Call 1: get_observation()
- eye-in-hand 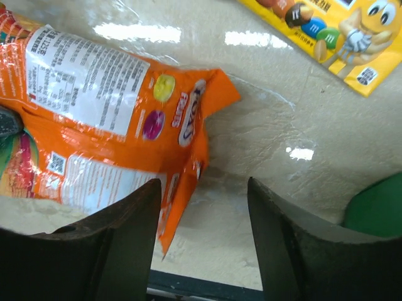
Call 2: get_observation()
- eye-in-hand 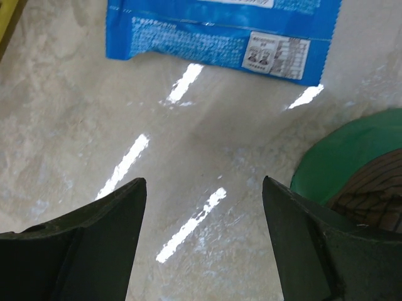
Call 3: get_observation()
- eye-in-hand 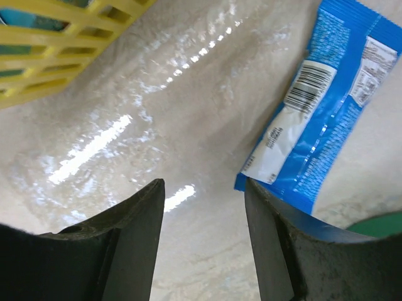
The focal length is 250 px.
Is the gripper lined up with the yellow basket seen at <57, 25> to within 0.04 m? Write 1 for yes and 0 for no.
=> 0
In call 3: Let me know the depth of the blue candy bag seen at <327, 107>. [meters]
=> 0.152 m from the camera.
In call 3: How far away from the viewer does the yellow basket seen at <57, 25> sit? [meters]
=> Close to 0.102 m.
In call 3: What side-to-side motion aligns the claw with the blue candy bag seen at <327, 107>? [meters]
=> Roughly 0.077 m right.
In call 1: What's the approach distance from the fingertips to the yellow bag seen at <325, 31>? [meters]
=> Close to 0.055 m.
